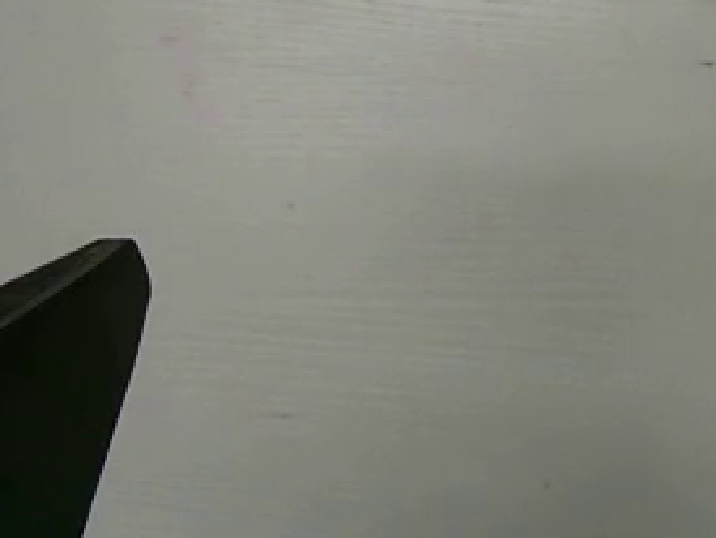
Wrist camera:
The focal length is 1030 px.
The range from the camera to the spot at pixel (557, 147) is 378 mm.
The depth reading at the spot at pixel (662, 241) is 377 mm.
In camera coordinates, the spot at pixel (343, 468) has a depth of 405 mm.
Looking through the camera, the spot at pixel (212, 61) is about 391 mm away.
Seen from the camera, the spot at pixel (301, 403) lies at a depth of 404 mm.
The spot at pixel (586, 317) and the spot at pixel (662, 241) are 41 mm apart.
